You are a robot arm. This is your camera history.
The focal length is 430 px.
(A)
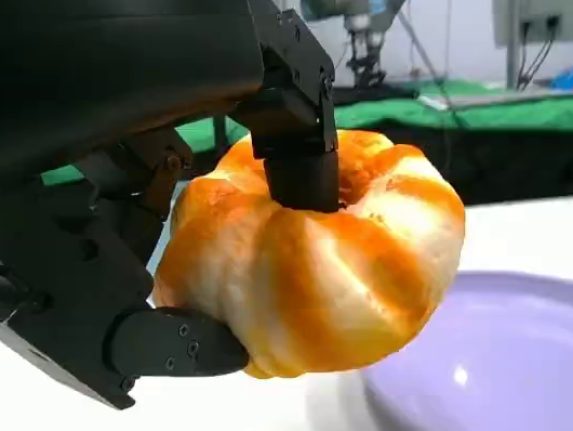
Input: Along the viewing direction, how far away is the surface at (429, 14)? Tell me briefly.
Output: Estimated at 1.78 meters.
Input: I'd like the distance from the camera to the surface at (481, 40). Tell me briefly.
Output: Depth: 1.81 meters.
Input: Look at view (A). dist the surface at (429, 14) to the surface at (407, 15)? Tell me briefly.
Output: Estimated: 0.09 meters.
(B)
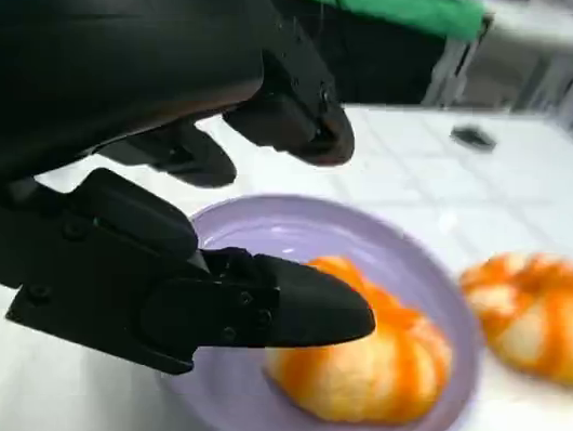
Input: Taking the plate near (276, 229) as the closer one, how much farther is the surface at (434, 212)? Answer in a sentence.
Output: The gap is 0.08 meters.
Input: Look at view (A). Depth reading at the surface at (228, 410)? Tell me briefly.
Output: Looks like 0.26 meters.
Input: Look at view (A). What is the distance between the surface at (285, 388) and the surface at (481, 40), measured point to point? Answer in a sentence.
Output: They're about 1.95 meters apart.
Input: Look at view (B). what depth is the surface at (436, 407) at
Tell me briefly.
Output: Estimated at 0.22 meters.
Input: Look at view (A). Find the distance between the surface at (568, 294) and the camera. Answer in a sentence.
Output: The depth is 0.32 meters.
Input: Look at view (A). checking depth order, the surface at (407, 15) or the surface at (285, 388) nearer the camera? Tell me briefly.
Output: The surface at (285, 388), I think.
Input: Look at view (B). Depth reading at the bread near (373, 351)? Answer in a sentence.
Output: The camera is 0.20 meters from the bread near (373, 351).
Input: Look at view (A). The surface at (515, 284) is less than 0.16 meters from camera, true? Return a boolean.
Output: False
